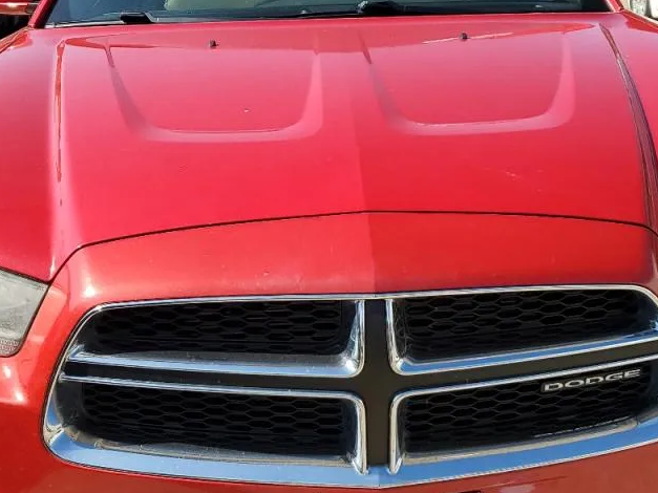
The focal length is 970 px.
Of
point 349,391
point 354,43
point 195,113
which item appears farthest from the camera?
point 354,43

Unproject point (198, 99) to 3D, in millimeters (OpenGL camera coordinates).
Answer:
(-259, 294, -1925)

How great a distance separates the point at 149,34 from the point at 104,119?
0.64m

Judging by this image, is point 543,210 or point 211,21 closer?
point 543,210

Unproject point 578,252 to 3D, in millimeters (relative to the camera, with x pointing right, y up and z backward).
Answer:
(393, -9, -1513)

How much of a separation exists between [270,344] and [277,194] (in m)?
0.24

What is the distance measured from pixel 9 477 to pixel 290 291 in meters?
0.55

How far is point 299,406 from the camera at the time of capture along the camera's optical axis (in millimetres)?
1533

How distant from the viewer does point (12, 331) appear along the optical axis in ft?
5.11

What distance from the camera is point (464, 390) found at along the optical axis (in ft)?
4.93

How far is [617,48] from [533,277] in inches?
37.9

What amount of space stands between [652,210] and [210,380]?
78 cm

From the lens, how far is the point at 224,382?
1.50 m

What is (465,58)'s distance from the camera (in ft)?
7.03

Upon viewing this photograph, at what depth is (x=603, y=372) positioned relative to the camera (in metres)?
1.56

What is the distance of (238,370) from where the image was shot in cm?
149

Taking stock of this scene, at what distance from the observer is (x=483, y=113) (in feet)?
6.00

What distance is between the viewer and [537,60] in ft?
6.99

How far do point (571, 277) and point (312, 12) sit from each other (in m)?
1.35

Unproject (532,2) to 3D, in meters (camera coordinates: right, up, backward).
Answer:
(0.57, 0.68, -2.67)

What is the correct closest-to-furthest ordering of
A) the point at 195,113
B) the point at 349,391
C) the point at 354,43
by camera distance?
1. the point at 349,391
2. the point at 195,113
3. the point at 354,43

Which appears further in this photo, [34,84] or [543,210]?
[34,84]

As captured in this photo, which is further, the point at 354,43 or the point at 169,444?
the point at 354,43
